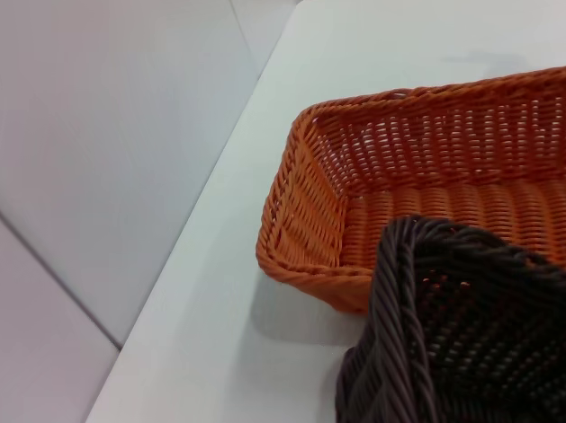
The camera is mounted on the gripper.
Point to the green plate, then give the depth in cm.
Not in view.
How far away from the viewer does the orange basket at (425, 165) sit?
51.2 cm.
At what distance from the camera does point (483, 59) appear?
64.3 cm.
